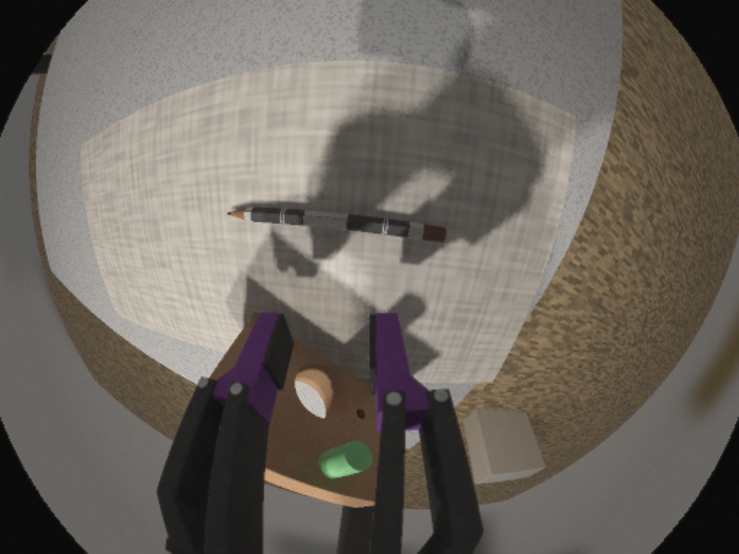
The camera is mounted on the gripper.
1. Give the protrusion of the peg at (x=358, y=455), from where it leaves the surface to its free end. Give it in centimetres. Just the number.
3
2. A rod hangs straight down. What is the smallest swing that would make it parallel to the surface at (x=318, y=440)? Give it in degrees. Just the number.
0
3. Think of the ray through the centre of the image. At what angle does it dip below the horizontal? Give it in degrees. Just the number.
63
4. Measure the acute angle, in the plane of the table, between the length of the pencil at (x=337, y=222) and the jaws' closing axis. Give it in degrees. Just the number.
7
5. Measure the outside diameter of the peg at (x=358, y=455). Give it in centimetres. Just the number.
2
